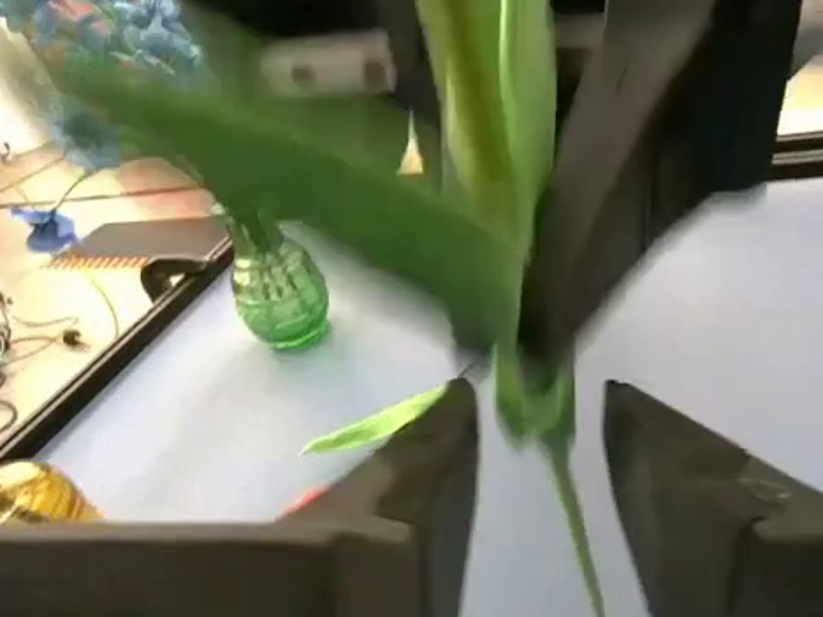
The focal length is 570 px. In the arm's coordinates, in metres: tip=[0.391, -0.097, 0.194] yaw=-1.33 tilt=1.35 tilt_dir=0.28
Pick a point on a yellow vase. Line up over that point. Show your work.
Yellow vase: at (18, 493)
Going straight down, the gripper lands at: (543, 405)
Offset right in the picture ≈ -0.253 m
Offset up in the picture ≈ 0.093 m (as if seen from straight overhead; perspective puts the point's pixel below the landing spot)
Picture right, in the arm's axes = (cos(yaw), sin(yaw)) = (cos(-1.33), sin(-1.33)) = (0.238, -0.971)
Picture up, in the arm's axes = (-sin(yaw), cos(yaw)) = (0.971, 0.238)
Move = offset right × picture right + offset up × picture up = -0.253 × (0.238, -0.971) + 0.093 × (0.971, 0.238) = (0.030, 0.268) m
Target = tip + move = (0.391, -0.097) + (0.030, 0.268) = (0.421, 0.171) m
Distance to move = √(0.030² + 0.268²) = 0.270 m
Lined up already (within 0.02 m)? 0.270 ≥ 0.02, so no
